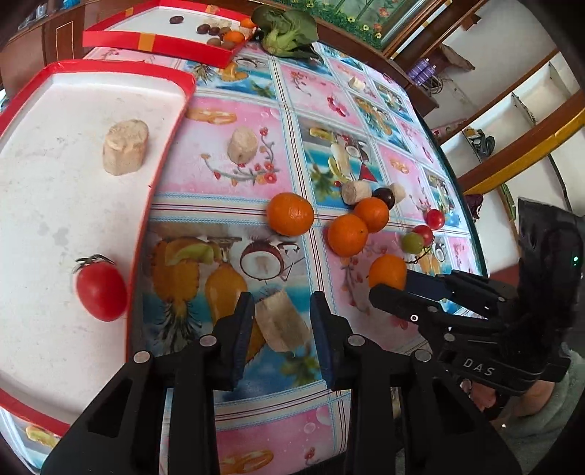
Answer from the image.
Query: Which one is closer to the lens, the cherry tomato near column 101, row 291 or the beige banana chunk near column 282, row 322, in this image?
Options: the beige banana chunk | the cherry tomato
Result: the cherry tomato
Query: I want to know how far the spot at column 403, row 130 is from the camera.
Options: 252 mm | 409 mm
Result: 409 mm
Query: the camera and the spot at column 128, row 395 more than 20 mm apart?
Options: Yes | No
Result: Yes
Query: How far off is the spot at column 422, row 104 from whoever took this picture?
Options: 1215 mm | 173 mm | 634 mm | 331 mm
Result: 1215 mm
